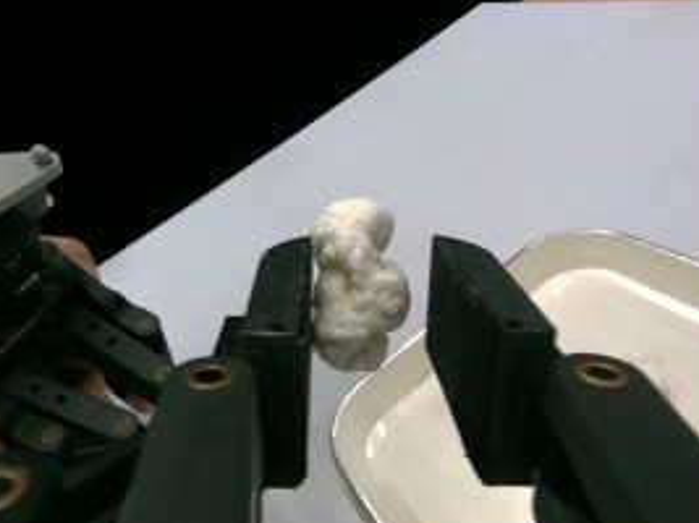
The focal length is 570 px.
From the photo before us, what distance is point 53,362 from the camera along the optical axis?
8.31 inches

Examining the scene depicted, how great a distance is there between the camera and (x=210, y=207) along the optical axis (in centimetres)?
51.4

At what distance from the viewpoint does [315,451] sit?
0.835 ft

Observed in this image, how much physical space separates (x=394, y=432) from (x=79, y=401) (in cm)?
12.4

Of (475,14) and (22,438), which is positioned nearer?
(22,438)

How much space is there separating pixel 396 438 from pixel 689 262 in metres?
0.131

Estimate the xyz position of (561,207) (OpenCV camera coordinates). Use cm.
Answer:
(11.0, -2.8, 30.0)

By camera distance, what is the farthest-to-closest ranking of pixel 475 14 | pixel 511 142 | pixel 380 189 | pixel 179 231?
pixel 475 14, pixel 179 231, pixel 380 189, pixel 511 142

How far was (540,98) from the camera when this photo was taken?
15.47 inches

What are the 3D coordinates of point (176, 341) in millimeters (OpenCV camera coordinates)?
(-114, 53, 372)

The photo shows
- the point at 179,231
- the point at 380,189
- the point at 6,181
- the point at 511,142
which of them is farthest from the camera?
the point at 179,231

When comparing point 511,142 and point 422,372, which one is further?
point 511,142

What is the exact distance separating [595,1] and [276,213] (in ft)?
1.113

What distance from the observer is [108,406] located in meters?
0.198

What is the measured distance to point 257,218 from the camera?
17.84 inches

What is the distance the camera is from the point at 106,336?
0.209 metres

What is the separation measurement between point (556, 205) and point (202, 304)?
0.237 metres

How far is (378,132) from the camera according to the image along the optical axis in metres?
0.470

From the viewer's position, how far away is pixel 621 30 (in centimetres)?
41.4

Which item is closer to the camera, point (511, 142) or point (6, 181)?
point (6, 181)

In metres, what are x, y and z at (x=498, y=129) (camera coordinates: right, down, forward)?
(0.101, -0.090, 0.388)

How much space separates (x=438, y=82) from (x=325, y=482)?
36.6 cm

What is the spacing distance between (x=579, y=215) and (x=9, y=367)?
26.2 centimetres
